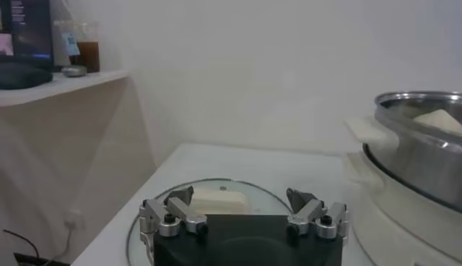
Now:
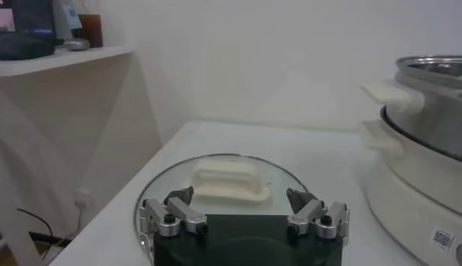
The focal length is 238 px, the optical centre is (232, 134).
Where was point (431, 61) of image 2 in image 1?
[407, 96]
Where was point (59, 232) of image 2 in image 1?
[46, 253]
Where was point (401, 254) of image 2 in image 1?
out of view
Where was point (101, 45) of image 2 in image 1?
[98, 69]
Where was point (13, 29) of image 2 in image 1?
[11, 53]
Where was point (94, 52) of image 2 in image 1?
[90, 78]
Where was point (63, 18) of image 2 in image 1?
[61, 45]
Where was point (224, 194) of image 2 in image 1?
hidden
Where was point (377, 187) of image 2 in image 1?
[362, 216]
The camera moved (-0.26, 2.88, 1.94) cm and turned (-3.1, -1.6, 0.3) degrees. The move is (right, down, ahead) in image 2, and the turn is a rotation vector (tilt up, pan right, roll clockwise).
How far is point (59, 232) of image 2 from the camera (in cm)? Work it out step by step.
Match in image 1: (46, 253)
Lens distortion: small
Corrected for the turn = (46, 253) rotated by (3.1, 1.6, -0.3) degrees = (61, 236)
Parallax in y = 236 − 232 = 4 px, too small to triangulate
Estimated depth ≈ 110.9 cm
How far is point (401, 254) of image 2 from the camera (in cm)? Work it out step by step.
Match in image 1: out of view, so can't triangulate
Estimated depth ≈ 30.9 cm
